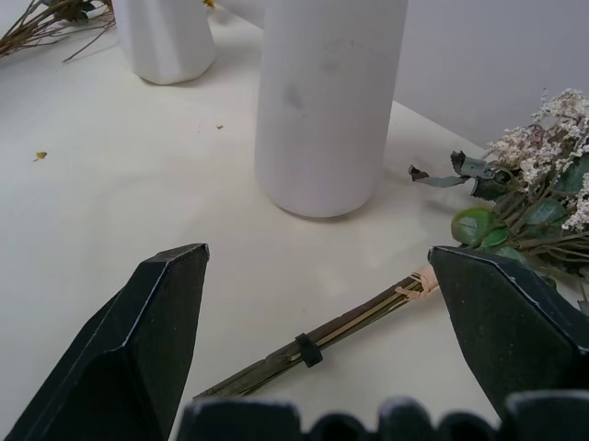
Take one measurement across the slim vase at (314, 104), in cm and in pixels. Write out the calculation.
Actual size ≈ 7.4 cm
Edge pixels: (258, 100), (390, 110)
Apparent size = sqrt((390 - 258)^2 + (110 - 100)^2) = 132 px
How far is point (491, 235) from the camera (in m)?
0.20
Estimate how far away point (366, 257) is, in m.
0.23
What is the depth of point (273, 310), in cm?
20.1
